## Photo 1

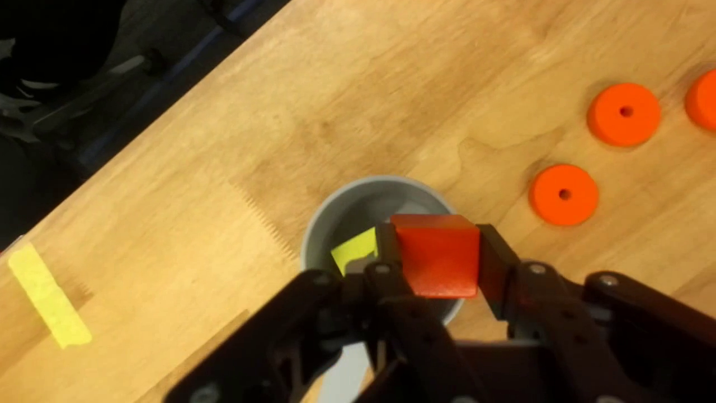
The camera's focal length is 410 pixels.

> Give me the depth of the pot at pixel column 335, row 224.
About 24.6cm
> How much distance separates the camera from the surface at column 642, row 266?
About 24.3cm
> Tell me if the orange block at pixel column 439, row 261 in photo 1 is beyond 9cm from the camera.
Yes
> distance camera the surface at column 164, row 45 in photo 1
About 116.9cm
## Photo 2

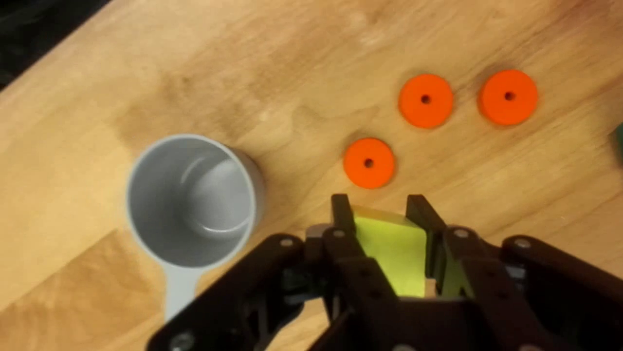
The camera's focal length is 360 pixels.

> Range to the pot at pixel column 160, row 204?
About 25.8cm
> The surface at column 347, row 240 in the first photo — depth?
About 23.9cm
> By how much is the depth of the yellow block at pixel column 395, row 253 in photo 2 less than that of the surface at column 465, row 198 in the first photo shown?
11.4cm
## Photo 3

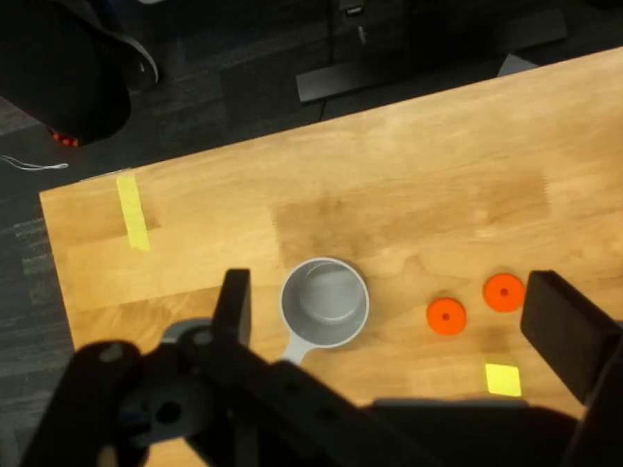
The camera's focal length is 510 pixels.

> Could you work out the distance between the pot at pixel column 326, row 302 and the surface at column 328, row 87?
About 79.4cm
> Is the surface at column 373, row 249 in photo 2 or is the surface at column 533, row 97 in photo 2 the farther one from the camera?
The surface at column 533, row 97 in photo 2
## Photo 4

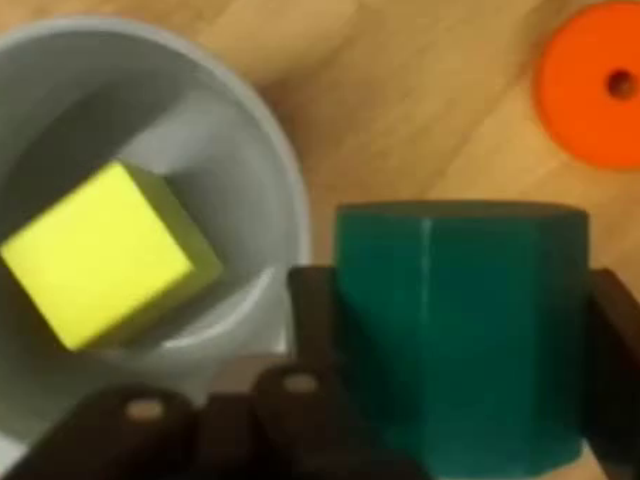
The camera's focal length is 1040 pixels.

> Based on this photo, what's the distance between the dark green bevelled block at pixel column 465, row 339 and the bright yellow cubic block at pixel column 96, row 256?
About 9.9cm
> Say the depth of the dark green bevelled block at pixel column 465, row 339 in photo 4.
About 14.9cm
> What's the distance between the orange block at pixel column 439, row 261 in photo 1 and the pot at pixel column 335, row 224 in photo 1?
About 9.9cm
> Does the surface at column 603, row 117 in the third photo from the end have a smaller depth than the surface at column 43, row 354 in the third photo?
Yes
